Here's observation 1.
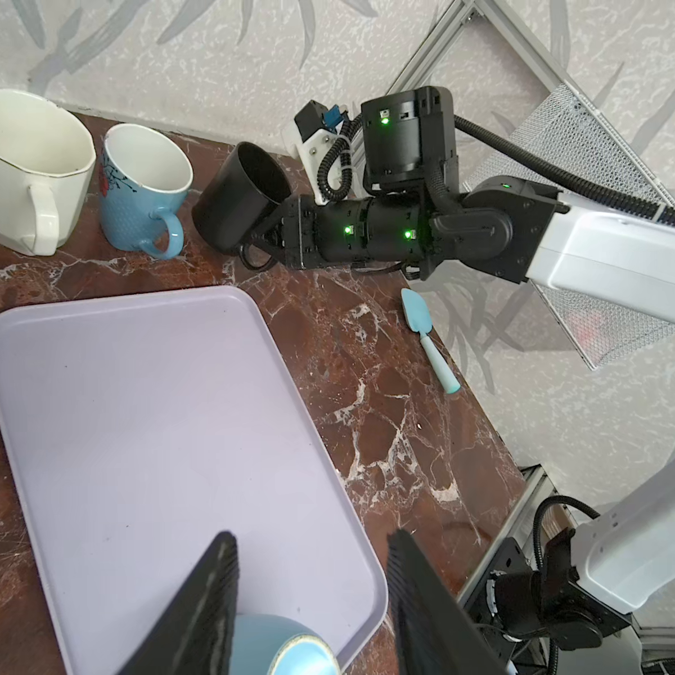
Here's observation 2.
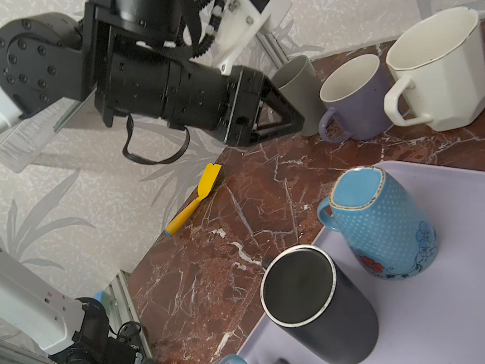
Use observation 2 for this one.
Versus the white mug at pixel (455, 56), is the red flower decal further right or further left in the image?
left

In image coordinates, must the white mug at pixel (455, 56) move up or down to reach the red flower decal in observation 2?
down

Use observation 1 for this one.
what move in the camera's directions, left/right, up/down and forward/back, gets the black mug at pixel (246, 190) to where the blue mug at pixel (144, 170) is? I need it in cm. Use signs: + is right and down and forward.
-10.7, -2.0, -0.2

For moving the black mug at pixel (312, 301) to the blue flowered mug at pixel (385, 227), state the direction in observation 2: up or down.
up

